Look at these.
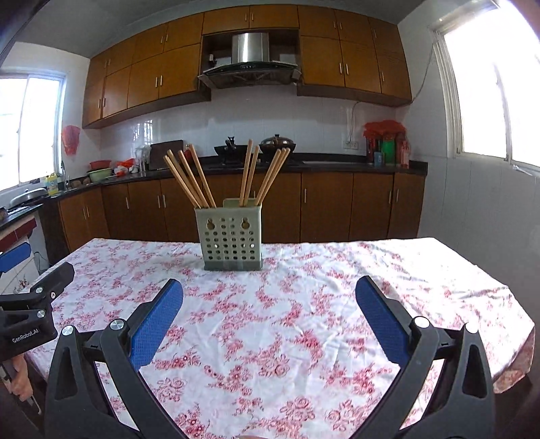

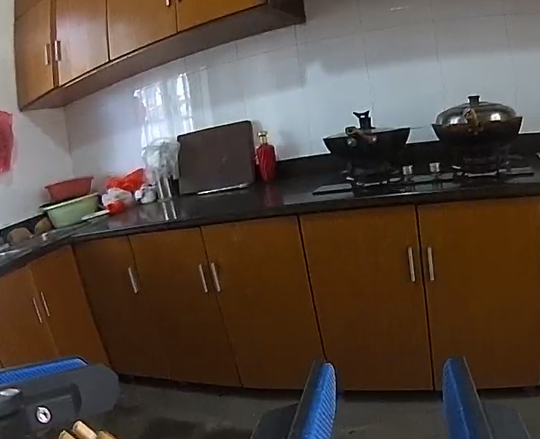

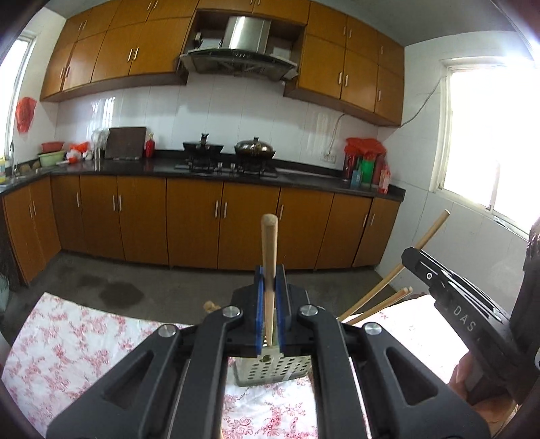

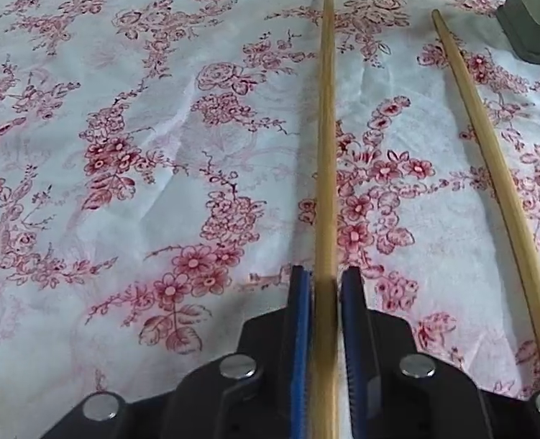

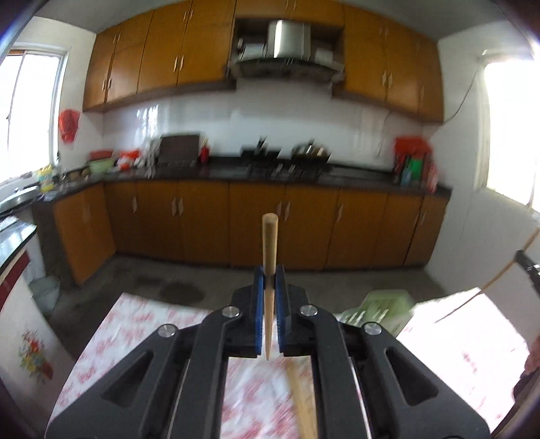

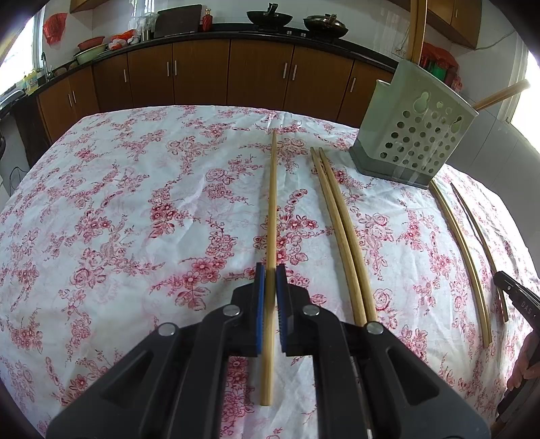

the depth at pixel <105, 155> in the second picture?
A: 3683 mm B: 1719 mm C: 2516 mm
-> C: 2516 mm
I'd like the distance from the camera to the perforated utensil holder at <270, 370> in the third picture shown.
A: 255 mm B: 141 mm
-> A: 255 mm
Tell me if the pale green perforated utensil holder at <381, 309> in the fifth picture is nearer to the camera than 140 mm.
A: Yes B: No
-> B: No
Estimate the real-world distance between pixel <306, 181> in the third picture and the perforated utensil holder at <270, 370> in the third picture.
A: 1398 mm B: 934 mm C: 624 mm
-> A: 1398 mm
